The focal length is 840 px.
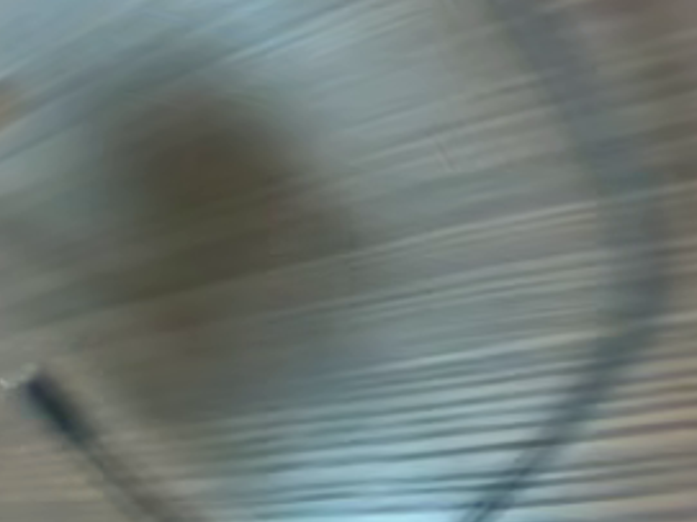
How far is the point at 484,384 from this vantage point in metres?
0.24

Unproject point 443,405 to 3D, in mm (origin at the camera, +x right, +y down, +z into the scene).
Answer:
(27, 42, 245)

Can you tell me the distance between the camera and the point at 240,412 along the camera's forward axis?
0.922 ft

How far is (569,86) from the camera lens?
0.20 m

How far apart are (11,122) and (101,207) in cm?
4.9

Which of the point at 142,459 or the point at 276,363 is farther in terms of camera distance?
the point at 142,459

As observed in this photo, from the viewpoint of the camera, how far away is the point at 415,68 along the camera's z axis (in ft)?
0.72

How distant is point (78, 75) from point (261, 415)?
0.421 feet

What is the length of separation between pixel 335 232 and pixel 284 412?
66 millimetres

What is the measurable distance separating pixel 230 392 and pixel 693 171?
157 mm

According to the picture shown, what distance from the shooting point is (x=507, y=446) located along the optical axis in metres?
0.24

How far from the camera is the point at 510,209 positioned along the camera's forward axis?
21.9 centimetres

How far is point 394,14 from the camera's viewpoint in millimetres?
219

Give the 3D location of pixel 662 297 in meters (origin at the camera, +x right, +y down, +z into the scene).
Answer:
(0.075, 0.009, 0.209)

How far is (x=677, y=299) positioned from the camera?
20.8 cm

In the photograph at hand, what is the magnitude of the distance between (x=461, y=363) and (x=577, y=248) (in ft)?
0.15

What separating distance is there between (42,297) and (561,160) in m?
0.20

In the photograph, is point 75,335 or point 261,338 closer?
point 261,338

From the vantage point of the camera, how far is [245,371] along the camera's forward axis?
0.901ft

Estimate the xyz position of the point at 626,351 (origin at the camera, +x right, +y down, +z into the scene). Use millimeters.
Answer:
(69, 23, 216)

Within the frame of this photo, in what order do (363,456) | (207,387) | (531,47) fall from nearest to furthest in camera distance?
(531,47)
(363,456)
(207,387)

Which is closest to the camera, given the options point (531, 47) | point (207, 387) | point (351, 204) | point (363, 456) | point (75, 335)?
point (531, 47)

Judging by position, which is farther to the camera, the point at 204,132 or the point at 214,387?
the point at 214,387
